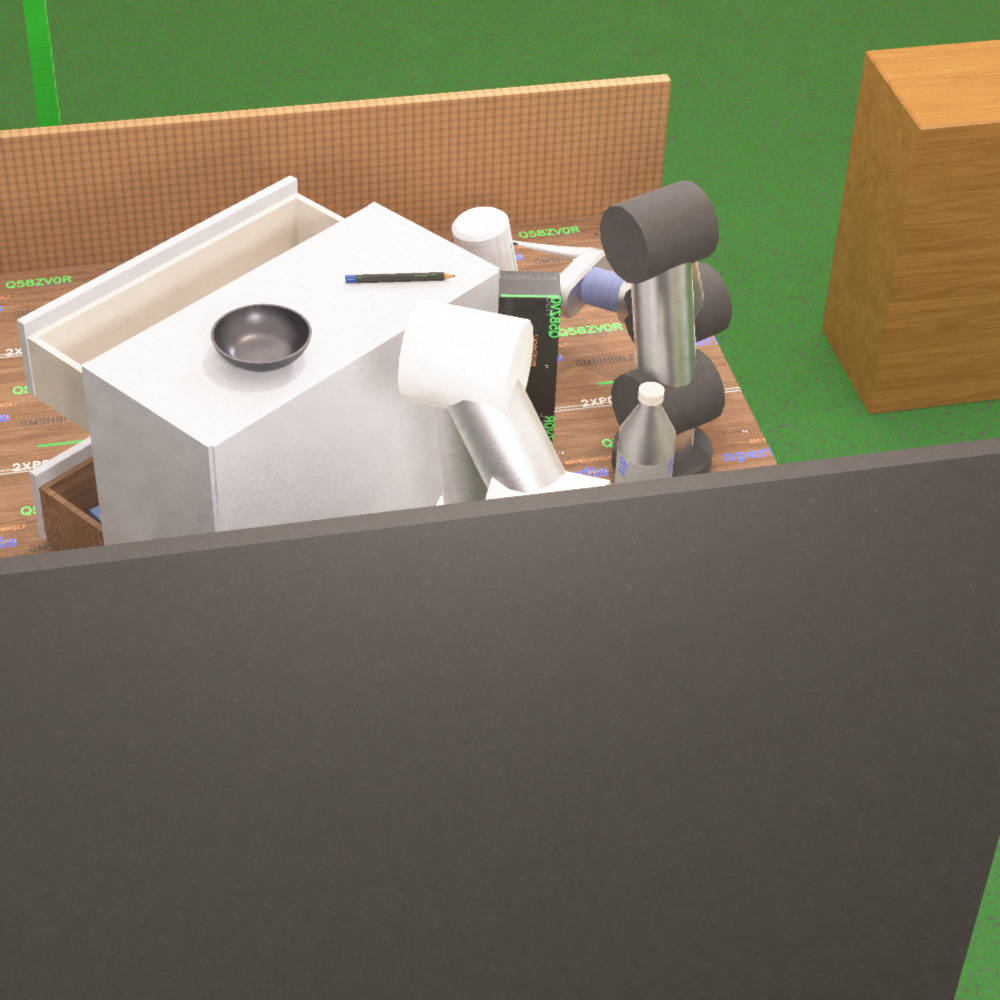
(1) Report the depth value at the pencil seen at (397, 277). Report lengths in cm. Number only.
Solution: 236
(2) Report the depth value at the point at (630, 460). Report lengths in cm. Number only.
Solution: 249
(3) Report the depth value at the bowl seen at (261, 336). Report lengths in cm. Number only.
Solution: 227
